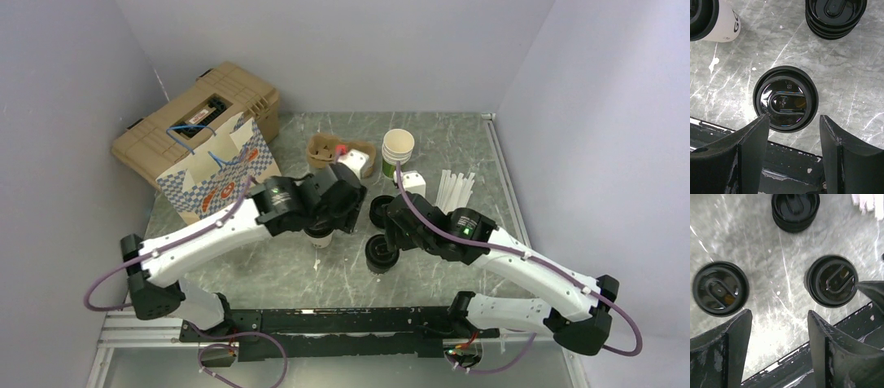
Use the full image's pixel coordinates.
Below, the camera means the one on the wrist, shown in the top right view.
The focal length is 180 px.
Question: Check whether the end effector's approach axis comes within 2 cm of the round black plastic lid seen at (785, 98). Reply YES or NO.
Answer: NO

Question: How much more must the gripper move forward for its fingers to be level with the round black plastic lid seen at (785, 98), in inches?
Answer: 2 in

